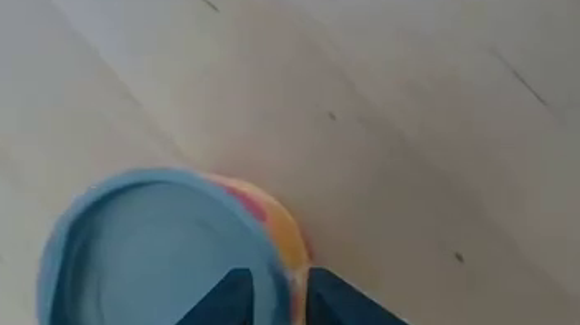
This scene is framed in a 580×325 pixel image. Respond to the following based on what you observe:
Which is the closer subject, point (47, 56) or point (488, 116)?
point (488, 116)

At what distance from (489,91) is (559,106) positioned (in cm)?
1.5

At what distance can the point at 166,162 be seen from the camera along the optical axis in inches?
6.01

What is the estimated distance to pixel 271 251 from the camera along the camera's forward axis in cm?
11.7

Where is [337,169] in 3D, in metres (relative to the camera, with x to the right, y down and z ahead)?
(0.012, 0.002, 0.141)

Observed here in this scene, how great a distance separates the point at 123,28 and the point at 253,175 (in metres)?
0.060

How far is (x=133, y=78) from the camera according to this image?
156 millimetres

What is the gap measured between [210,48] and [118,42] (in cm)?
3.0

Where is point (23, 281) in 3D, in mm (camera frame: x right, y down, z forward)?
(-86, 38, 163)

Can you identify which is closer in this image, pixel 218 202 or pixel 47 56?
pixel 218 202

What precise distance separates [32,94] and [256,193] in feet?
0.272

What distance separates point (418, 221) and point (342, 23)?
2.12 inches

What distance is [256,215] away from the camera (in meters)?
0.127

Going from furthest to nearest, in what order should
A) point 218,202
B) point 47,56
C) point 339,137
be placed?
point 47,56
point 339,137
point 218,202

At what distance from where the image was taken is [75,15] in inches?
6.36

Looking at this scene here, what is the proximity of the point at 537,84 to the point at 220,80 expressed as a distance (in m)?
0.078

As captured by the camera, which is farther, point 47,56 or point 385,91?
point 47,56

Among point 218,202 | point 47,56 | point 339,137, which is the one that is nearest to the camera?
point 218,202

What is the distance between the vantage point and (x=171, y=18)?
0.505ft

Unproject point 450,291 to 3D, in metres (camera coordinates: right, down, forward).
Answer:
(0.039, 0.032, 0.134)

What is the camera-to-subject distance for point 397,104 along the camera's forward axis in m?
0.138

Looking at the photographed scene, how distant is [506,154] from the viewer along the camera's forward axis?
0.132 m

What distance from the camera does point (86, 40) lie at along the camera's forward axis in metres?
0.160
